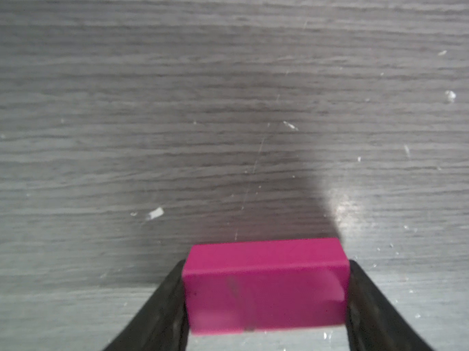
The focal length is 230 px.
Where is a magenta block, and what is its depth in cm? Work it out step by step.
Position in the image: (273, 285)
Endpoints: (185, 291), (348, 279)
Apparent span = sqrt((348 - 185)^2 + (291 - 279)^2) = 163 px
Actual span ≈ 5.7 cm
Distance from the camera = focal length * actual span / apparent span = 230 * 5.7 / 163 = 8.0 cm
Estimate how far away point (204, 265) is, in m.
0.080
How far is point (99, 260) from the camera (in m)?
0.091
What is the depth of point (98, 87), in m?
0.075
